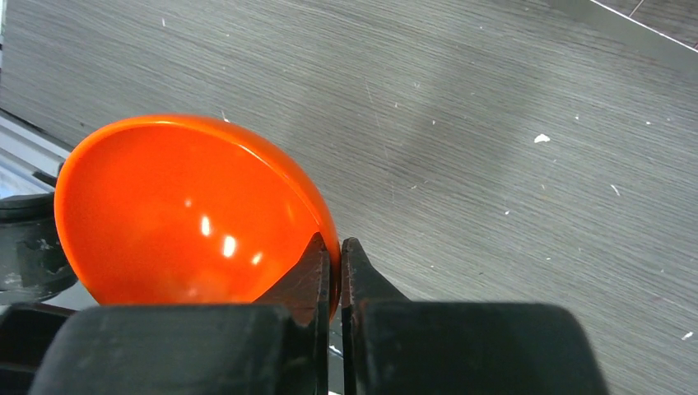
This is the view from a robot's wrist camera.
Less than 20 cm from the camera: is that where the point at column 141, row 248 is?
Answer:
yes
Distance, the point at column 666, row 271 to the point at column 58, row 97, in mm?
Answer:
Best guess: 617 mm.
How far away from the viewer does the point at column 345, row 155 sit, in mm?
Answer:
It's roughly 321 mm from the lens.
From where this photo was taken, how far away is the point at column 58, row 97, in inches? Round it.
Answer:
Estimated at 16 in.
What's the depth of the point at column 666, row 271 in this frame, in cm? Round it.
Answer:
26 cm, roughly.
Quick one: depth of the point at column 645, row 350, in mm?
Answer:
About 277 mm from the camera.
